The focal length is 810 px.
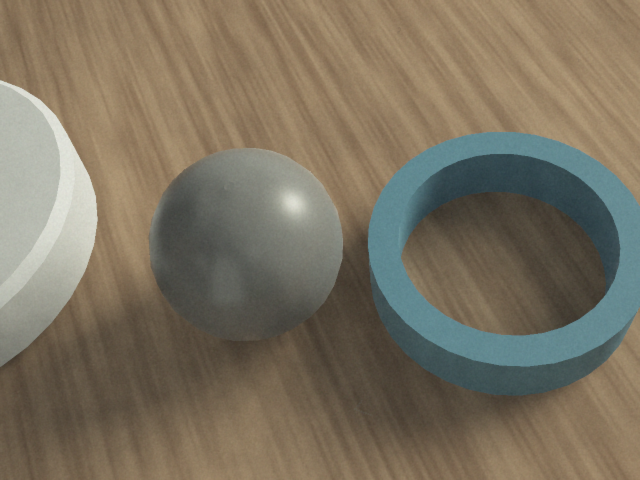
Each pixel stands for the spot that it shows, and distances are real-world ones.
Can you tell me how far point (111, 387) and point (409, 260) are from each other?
0.120 m

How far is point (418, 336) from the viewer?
26.8 centimetres

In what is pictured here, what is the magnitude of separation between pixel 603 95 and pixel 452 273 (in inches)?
4.38

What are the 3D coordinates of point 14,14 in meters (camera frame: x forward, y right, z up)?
(0.410, -0.155, 0.115)

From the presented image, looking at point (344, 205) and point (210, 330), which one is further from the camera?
point (344, 205)

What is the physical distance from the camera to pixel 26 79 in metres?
0.383

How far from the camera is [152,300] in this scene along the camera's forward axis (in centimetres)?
31.0

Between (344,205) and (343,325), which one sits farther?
(344,205)

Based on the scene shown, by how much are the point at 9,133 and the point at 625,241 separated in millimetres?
234

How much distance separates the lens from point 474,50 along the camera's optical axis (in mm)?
368

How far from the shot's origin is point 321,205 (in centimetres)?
26.3

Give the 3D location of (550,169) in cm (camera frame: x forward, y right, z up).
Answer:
(30.2, 8.6, 2.6)

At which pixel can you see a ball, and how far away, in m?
(245, 244), 0.247 m

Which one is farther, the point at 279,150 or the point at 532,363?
the point at 279,150

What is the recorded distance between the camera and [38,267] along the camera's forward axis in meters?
0.285

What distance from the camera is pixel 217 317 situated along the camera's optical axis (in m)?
0.257

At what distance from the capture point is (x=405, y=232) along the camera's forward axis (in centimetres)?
30.7

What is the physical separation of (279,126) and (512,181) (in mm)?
104
